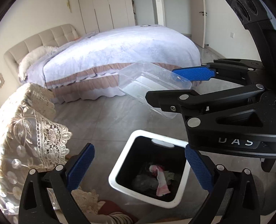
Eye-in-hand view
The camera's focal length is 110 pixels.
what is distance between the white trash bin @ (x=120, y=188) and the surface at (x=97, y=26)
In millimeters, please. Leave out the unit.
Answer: 3563
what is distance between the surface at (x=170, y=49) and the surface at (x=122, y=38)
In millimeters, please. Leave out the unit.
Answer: 328
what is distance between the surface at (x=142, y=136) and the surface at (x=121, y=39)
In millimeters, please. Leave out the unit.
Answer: 641
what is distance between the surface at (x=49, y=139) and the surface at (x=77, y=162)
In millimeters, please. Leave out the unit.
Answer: 193
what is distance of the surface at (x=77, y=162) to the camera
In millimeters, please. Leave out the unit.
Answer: 73
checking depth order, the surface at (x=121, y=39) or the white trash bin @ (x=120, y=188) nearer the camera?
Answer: white trash bin @ (x=120, y=188)
